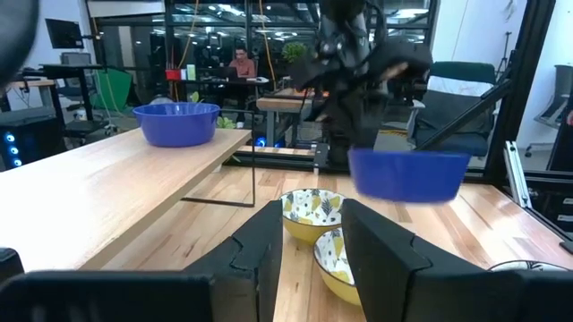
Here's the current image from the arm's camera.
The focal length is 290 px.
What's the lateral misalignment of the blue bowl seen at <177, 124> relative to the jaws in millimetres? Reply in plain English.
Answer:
Roughly 156 mm to the left.
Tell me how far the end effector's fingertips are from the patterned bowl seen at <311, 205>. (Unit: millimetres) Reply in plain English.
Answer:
Something like 391 mm.
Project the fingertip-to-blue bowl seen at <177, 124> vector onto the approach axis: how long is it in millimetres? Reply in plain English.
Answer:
I'd say 275 mm.
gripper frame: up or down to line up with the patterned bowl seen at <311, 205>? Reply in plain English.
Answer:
Move the gripper down.
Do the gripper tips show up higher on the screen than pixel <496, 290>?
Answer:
Yes.
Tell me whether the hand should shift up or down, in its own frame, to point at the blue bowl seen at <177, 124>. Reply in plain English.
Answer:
Move down.
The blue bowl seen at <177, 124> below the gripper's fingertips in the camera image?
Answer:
No.
